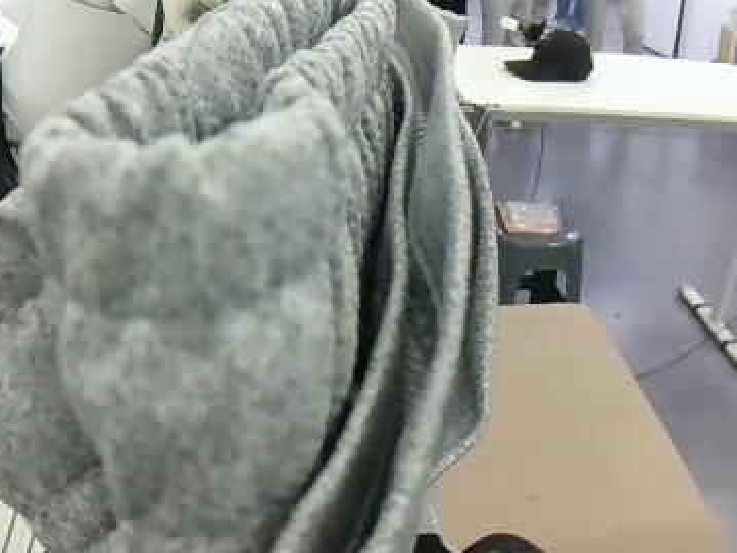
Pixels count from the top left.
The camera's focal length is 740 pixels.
Judge whether the point at x=719, y=243 lies more than 1 m away from the camera. Reply YES or NO.
=> YES
For this image, determine the depth of the point at x=686, y=337.
=> It's roughly 2.3 m from the lens.
Any idea how far the point at x=658, y=19 is from the point at x=515, y=15?
=> About 2.7 m apart.
Please tell me the depth of the point at x=672, y=296 as seen from the camera.
=> 2.6 m or so.
Hey, which is nearer the camera, the point at x=515, y=15 or the point at x=658, y=19?
=> Should be the point at x=515, y=15.
How far is the point at x=662, y=462 from where the picture was taken?
=> Depth: 0.7 m.
